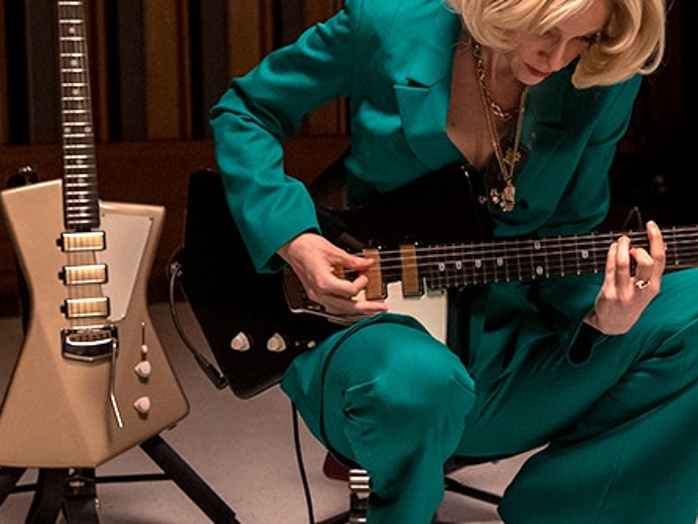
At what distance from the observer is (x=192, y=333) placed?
5454 millimetres

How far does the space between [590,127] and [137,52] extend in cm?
408

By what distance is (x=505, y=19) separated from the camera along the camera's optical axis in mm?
2066

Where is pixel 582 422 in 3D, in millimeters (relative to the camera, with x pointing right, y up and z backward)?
(345, -238, -2360)

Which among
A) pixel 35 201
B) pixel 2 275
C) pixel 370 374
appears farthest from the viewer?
pixel 2 275

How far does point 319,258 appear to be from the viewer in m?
2.26

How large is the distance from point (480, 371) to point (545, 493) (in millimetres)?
202

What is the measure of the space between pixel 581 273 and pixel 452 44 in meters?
0.38

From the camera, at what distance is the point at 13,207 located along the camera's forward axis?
2.74 meters

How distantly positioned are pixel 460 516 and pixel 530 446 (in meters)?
0.64

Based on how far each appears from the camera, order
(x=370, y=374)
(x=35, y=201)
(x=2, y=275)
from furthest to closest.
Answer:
(x=2, y=275) → (x=35, y=201) → (x=370, y=374)

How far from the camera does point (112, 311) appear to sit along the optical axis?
2802 mm

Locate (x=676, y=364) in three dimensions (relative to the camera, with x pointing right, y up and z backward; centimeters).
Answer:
(46, -15, -224)

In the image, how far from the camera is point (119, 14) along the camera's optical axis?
6.09 m

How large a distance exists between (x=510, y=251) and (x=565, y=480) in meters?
0.34

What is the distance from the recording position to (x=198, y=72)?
20.7 ft

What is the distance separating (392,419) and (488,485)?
1237mm

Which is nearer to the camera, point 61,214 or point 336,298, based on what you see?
point 336,298

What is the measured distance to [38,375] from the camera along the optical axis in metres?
2.76

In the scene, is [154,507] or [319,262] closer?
[319,262]

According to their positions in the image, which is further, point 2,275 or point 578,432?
point 2,275

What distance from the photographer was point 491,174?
2337 millimetres

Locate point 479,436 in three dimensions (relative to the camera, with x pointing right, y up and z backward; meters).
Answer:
(0.19, -0.26, -2.39)
